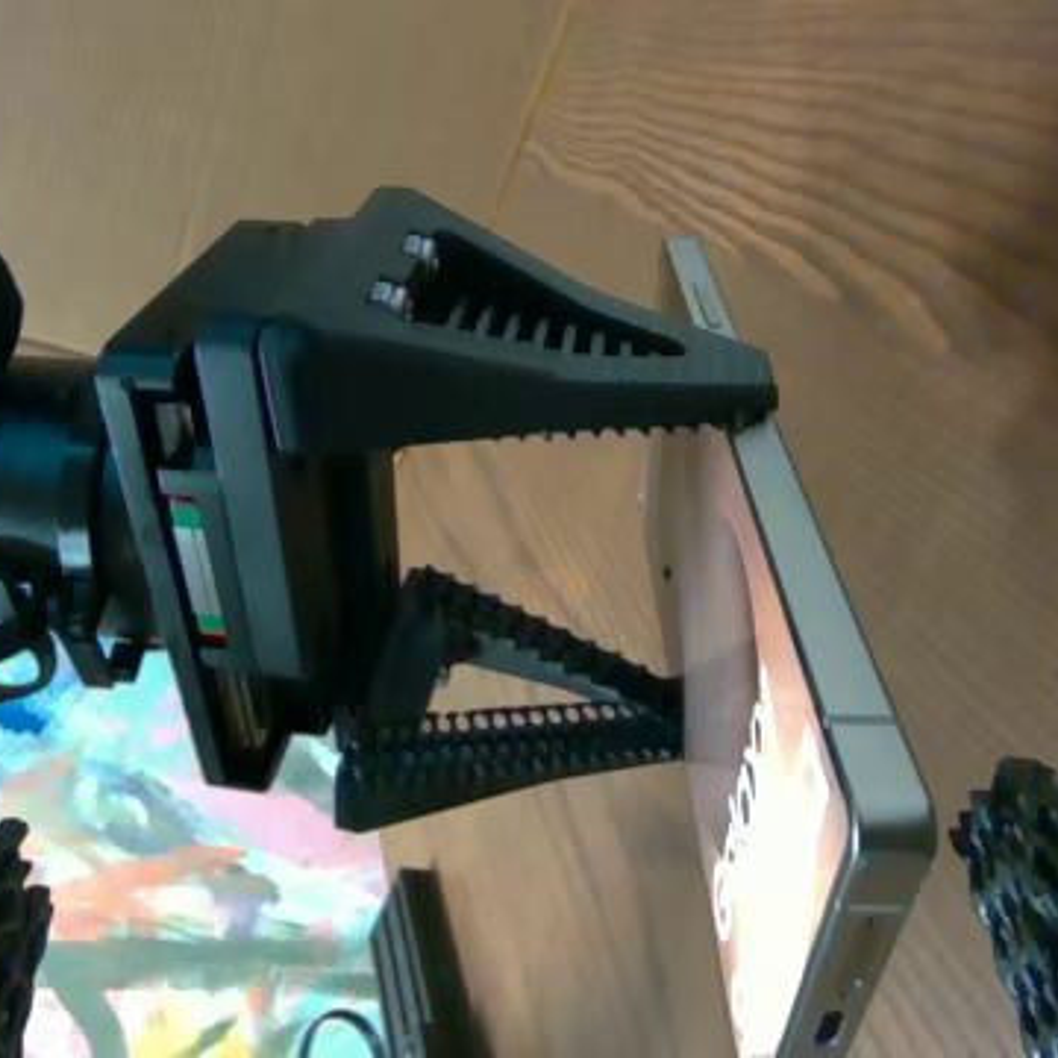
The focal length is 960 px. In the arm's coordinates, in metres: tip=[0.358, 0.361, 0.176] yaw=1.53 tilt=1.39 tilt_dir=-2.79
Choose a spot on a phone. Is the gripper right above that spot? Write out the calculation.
Phone: pixel (815, 821)
Going straight down, the gripper lands at: (783, 933)
Offset right in the picture: about 0.014 m
Offset up in the picture: about 0.007 m
Picture right, in the arm's axes = (cos(yaw), sin(yaw)) = (cos(1.53), sin(1.53)) = (0.041, 0.999)
Picture up, in the arm's axes = (-sin(yaw), cos(yaw)) = (-0.999, 0.041)
Move = offset right * picture right + offset up * picture up = 0.014 * (0.041, 0.999) + 0.007 * (-0.999, 0.041) = (-0.006, 0.014) m
Target = tip + move = (0.358, 0.361) + (-0.006, 0.014) = (0.352, 0.375) m
Distance to move = sqrt((-0.006)^2 + 0.014^2) = 0.015 m
Lined up (within 0.02 m)? 0.015 < 0.02, so yes
